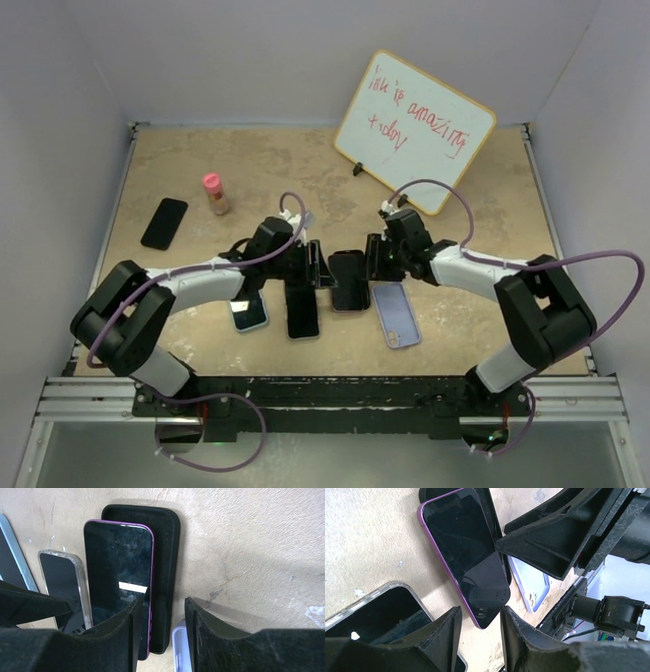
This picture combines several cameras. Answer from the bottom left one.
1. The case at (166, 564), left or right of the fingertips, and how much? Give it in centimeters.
0.3 centimeters to the right
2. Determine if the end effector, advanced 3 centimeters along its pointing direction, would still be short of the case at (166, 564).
No
